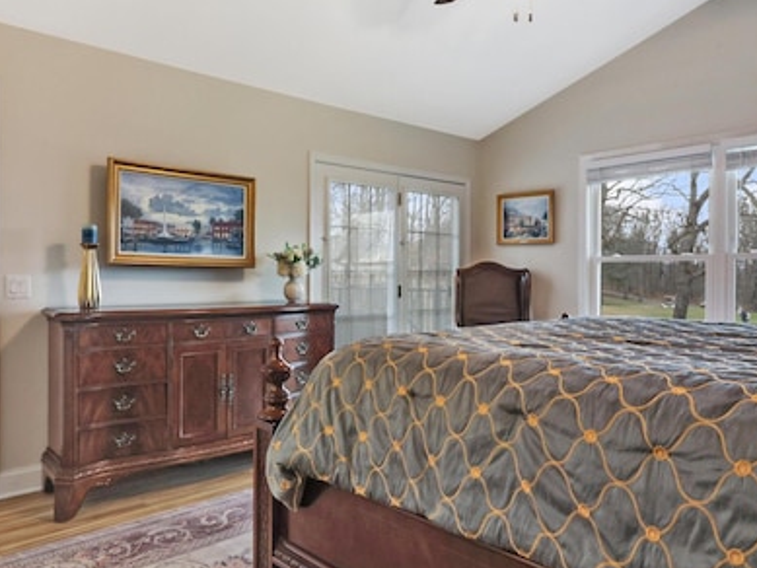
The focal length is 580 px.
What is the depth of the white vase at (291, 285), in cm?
388.3
